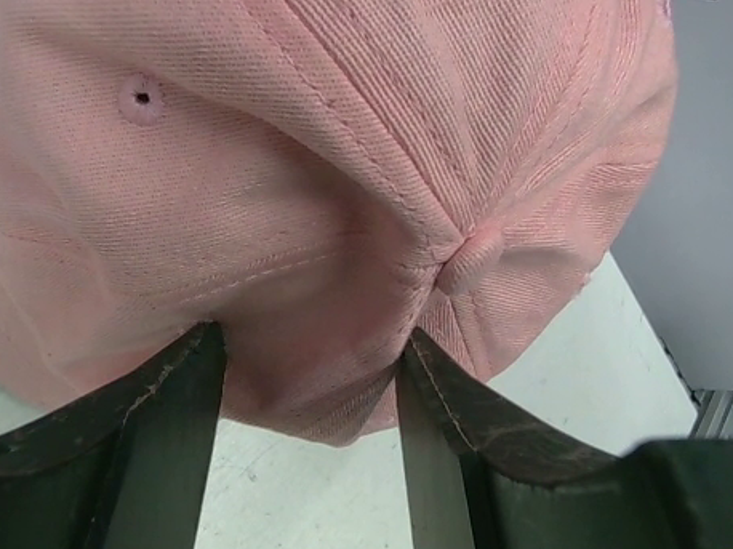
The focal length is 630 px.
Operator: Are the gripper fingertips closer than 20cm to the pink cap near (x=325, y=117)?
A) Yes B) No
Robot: A
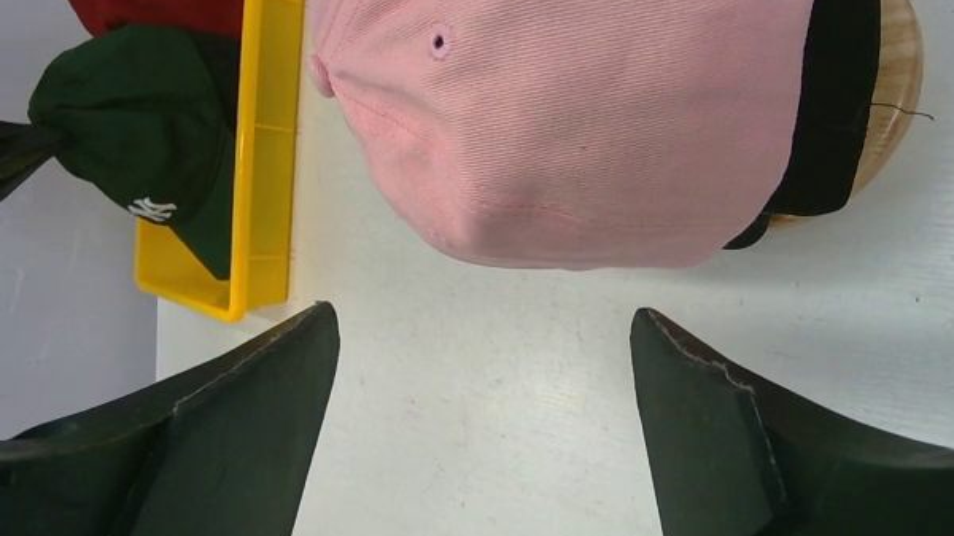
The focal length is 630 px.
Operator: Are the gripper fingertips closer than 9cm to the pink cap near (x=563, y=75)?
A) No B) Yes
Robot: B
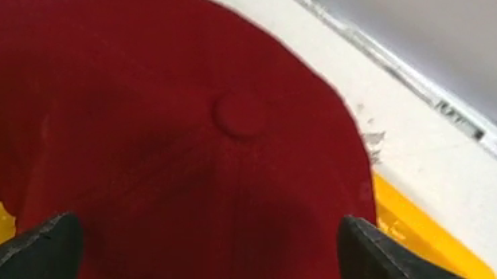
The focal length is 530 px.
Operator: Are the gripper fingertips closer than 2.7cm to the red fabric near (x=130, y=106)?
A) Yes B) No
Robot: B
